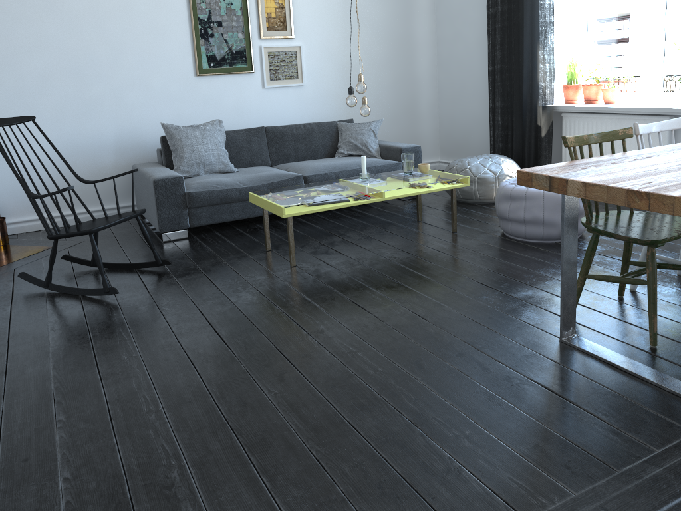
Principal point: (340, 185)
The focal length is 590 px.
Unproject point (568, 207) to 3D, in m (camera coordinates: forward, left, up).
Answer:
(2.33, -0.91, -0.09)

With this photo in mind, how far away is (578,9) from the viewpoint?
5.43 metres

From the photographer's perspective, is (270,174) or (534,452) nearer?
(534,452)

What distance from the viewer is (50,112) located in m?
4.89

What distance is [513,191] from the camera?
152 inches

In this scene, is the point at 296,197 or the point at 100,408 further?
the point at 296,197

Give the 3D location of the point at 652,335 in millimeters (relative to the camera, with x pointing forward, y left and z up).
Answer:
(2333, -1241, -595)

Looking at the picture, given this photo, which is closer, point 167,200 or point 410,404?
point 410,404

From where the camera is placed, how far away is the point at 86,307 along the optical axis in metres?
3.13

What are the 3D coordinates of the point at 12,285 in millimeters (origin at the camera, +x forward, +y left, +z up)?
(3588, 2007, -609)

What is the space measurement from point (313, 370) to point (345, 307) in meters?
0.64

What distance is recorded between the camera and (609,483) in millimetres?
1596

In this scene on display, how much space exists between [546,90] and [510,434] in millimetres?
3845

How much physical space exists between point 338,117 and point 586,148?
2.45 metres

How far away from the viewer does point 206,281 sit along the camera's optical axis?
135 inches

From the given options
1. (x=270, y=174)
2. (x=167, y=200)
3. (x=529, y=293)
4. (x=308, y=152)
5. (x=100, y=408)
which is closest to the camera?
(x=100, y=408)

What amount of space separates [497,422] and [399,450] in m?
0.35

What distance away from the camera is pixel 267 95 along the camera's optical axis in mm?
5759

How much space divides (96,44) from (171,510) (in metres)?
4.30

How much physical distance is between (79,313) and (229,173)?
2.06 metres

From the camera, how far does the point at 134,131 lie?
5.23 meters

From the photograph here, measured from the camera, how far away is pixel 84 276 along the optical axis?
365cm

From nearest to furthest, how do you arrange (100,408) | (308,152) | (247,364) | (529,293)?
(100,408), (247,364), (529,293), (308,152)
